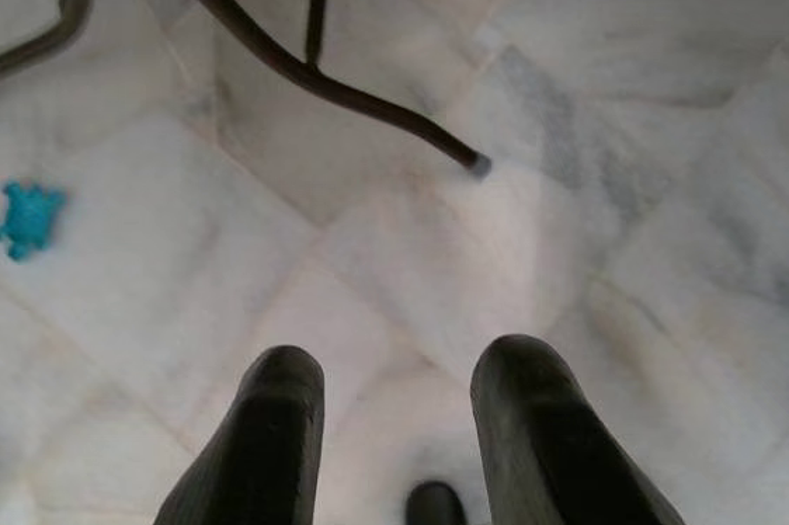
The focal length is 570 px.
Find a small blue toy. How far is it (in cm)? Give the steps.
Pixel: (34, 207)
Endpoints: (14, 258), (36, 184)
Size in pixels = √((36 − 14)² + (258 − 184)²) = 77 px
True size ≈ 9.0 cm
Distance from the camera = focal length × true size ÷ size in pixels = 570 × 9.0 ÷ 77 = 66.6 cm
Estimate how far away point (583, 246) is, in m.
0.661
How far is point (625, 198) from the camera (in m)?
0.669
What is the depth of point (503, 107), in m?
0.680
